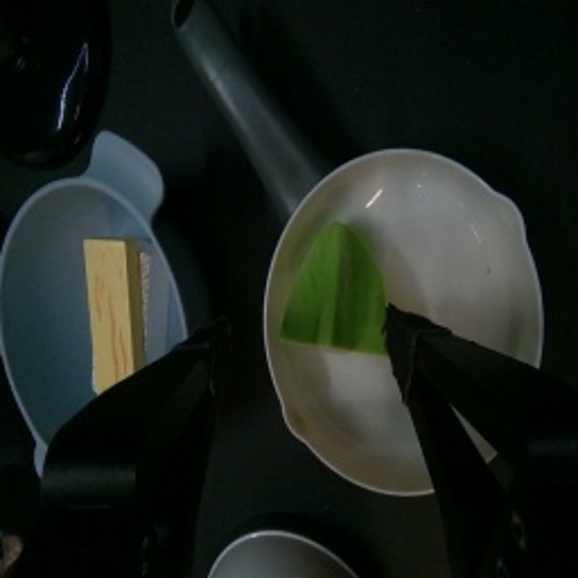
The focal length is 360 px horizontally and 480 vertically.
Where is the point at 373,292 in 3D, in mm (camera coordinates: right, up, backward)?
(38, -2, -165)

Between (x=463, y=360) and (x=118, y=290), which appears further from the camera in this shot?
(x=118, y=290)

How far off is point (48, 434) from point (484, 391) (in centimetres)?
21.1

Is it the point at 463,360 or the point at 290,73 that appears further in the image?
the point at 290,73

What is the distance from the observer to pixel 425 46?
159 millimetres

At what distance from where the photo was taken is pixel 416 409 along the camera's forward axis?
4.78 inches

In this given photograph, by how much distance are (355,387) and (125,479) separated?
0.133m

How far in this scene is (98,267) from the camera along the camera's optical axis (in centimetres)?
18.1

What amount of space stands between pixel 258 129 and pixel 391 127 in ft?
0.206

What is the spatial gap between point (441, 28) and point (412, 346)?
11.0 centimetres

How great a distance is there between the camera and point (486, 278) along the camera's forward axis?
16.1 centimetres

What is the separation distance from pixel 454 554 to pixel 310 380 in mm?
95

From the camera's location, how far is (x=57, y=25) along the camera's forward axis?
20.1 centimetres

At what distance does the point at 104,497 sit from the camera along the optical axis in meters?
0.069

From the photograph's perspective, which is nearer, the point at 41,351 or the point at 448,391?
the point at 448,391

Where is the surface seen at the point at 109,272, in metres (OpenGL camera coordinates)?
(-0.093, 0.006, -0.180)

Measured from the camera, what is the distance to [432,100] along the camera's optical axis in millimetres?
160

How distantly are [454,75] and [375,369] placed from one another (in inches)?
4.29

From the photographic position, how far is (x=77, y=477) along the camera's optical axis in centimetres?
6.9

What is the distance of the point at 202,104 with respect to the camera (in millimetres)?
194

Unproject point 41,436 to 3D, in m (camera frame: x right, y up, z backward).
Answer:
(-0.134, -0.060, -0.188)
